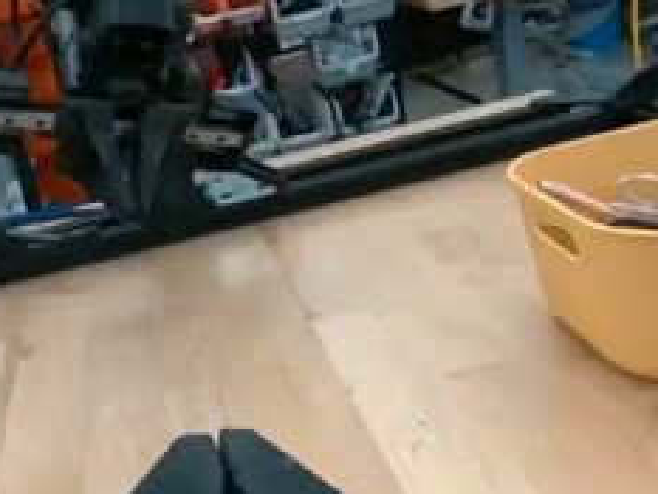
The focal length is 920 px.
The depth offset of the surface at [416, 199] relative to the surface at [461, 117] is -7.3 in.
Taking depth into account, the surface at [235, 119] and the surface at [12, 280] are 9.8 in apart.
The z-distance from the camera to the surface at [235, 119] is 24.3 in.
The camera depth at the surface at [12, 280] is 28.5 in.
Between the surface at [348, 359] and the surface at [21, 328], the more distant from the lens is the surface at [21, 328].
